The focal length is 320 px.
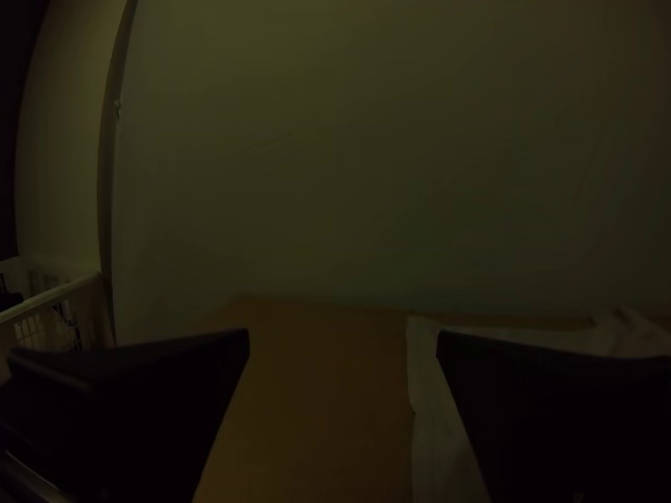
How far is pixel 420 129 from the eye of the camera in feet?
1.706

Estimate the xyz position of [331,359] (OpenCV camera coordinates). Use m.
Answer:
(-0.005, 0.131, 0.377)

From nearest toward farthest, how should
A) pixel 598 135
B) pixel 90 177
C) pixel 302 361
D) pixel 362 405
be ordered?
pixel 362 405
pixel 302 361
pixel 598 135
pixel 90 177

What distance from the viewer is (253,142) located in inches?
22.04

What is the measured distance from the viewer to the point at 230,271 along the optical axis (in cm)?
61.5

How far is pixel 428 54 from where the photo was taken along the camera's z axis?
487mm

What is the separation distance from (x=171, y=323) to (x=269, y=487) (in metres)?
0.583

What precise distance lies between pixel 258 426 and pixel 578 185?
669mm

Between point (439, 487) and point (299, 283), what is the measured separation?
1.508 feet

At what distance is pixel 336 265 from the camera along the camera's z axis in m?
0.588

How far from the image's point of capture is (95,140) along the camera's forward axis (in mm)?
608

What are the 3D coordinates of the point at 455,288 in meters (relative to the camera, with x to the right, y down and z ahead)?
(0.223, 0.069, 0.572)

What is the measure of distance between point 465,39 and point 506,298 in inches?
19.96

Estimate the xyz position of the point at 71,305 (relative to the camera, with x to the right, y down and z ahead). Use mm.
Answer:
(-631, 127, 567)

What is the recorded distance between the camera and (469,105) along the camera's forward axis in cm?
49.8

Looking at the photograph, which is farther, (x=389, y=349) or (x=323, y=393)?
(x=389, y=349)

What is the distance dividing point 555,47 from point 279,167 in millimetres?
619

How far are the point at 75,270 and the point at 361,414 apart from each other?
87.8cm

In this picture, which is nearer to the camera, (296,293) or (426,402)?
(426,402)

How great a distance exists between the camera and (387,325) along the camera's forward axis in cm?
48.0

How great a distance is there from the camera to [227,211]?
592mm

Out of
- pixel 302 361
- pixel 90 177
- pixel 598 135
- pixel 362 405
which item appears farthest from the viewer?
pixel 90 177

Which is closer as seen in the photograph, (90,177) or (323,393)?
(323,393)
